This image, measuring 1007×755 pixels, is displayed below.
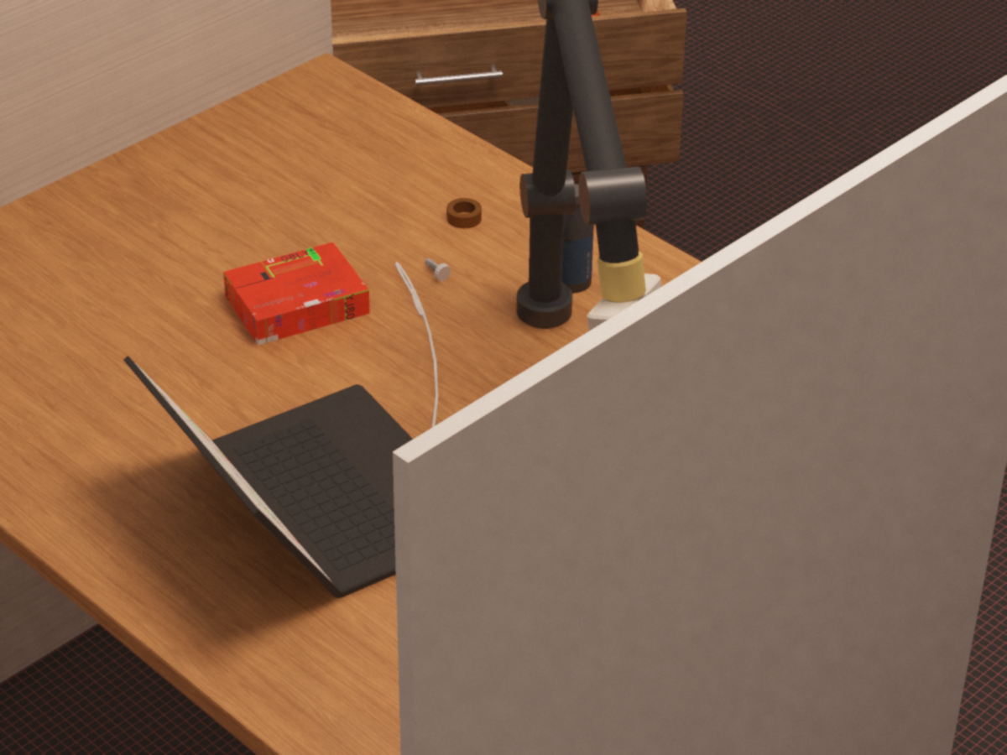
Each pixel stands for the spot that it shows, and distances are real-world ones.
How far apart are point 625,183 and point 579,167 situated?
166.2cm

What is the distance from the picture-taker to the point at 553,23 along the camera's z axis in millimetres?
2787

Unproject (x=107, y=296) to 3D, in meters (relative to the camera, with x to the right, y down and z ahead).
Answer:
(-0.541, -0.111, 3.188)

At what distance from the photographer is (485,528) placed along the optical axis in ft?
7.189

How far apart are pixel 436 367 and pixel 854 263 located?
2.496 ft

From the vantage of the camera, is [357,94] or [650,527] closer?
[650,527]

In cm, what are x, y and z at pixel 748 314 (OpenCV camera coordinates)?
(24.8, -6.4, 236.3)

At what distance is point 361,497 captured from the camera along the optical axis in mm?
2851

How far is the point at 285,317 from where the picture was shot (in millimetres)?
3099

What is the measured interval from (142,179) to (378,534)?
867 millimetres

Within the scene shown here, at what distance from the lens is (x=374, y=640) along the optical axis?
105.41 inches

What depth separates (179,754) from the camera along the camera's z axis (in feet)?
12.173

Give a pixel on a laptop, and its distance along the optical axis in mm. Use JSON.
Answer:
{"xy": [314, 481], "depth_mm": 2875}

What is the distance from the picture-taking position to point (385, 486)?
9.413 ft

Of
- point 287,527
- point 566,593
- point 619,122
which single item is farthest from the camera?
point 619,122

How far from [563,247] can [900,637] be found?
0.686 m

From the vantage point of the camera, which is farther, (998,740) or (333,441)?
(998,740)

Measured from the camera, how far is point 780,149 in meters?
5.105
